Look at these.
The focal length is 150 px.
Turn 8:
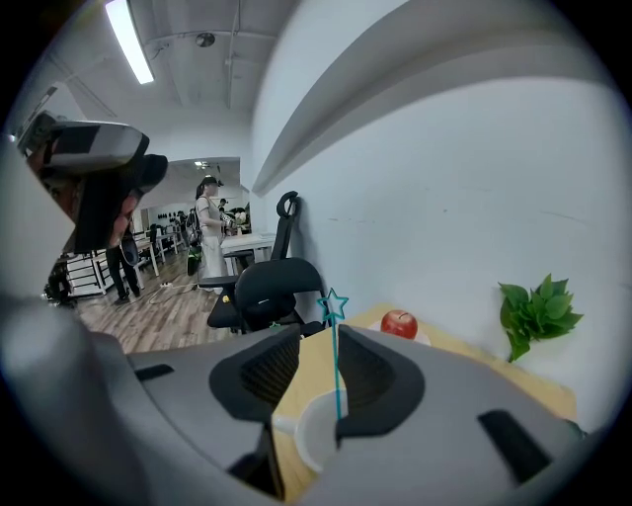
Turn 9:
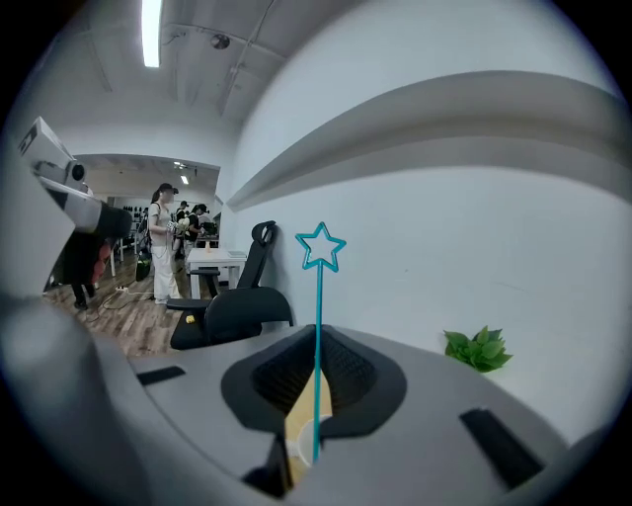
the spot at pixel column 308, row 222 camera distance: 76.3 centimetres.
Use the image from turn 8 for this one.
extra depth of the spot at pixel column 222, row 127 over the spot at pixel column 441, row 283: 187.0 centimetres.
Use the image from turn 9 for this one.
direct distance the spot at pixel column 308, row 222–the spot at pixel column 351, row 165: 34.4 centimetres.
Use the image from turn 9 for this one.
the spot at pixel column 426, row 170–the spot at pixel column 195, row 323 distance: 142.2 centimetres.
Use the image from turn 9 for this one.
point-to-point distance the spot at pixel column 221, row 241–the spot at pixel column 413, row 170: 315.6 centimetres.
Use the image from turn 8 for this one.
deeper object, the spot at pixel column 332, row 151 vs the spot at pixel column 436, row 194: The spot at pixel column 332, row 151.
